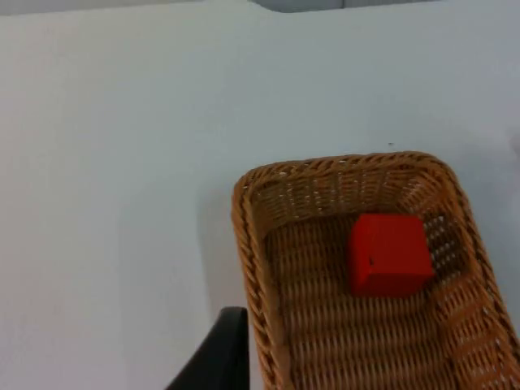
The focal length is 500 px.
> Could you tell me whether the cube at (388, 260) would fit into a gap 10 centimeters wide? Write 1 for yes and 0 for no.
1
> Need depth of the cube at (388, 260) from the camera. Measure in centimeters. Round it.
Approximately 37 centimeters.
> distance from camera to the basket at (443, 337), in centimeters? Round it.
I'd estimate 40 centimeters.
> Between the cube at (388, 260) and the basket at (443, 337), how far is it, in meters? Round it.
~0.09 meters
